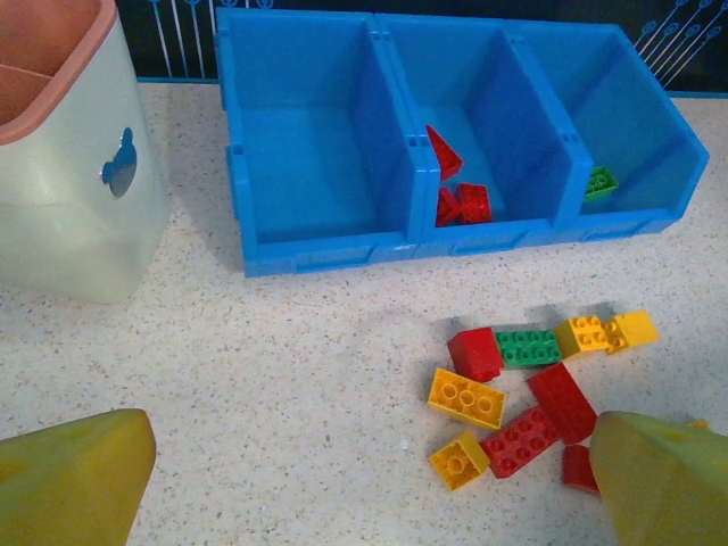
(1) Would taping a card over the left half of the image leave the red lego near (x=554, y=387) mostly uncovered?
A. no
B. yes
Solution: B
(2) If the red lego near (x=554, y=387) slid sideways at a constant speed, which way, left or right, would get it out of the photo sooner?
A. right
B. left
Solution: A
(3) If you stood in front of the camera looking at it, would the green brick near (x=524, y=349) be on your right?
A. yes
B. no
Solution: B
